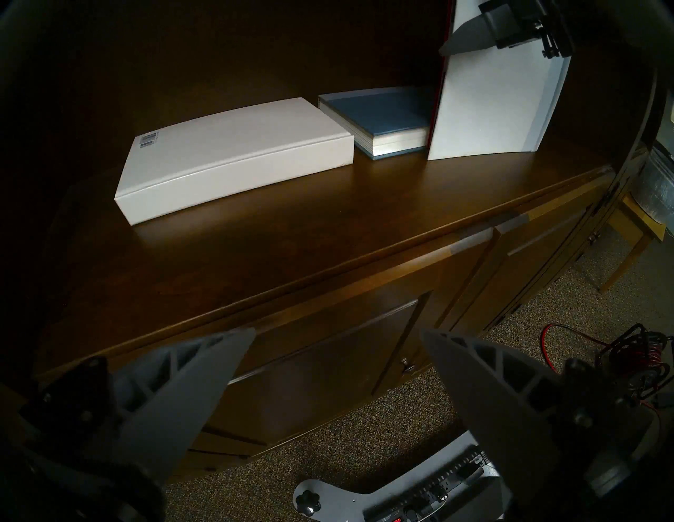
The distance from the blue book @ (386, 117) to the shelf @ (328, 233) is 19.1 cm.
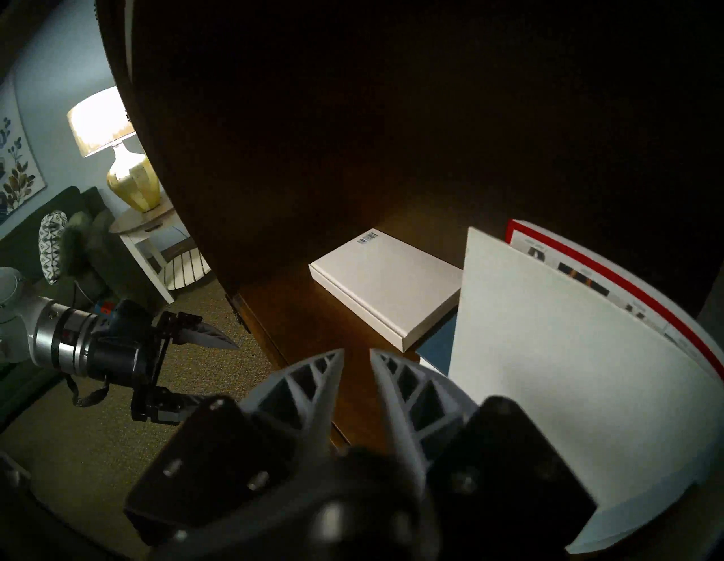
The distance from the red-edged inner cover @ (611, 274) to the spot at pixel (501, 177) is 21.8 cm.
